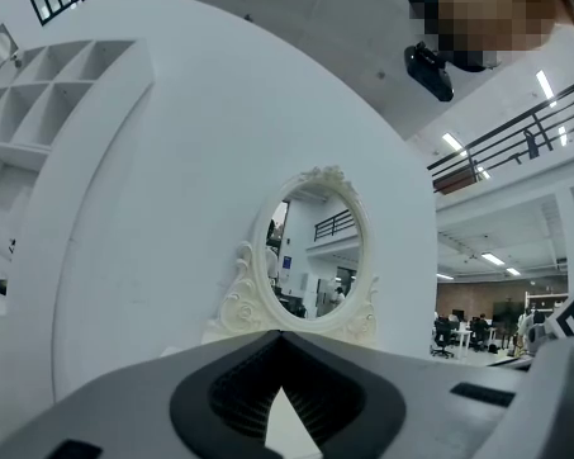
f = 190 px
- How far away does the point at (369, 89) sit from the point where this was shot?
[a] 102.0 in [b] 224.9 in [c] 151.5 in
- [c] 151.5 in
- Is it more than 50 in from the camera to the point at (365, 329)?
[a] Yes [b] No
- [b] No
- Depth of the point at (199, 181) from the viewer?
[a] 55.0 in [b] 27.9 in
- [b] 27.9 in
